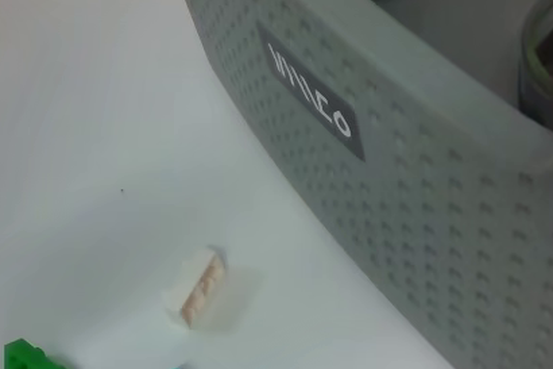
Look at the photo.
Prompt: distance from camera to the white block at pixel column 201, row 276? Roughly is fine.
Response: 34 centimetres

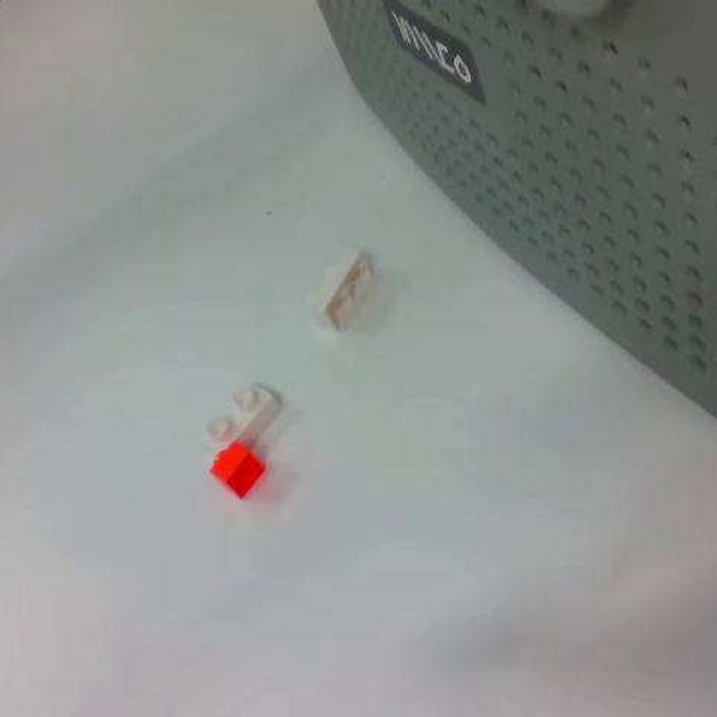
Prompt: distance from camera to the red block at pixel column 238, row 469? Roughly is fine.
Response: 34 centimetres

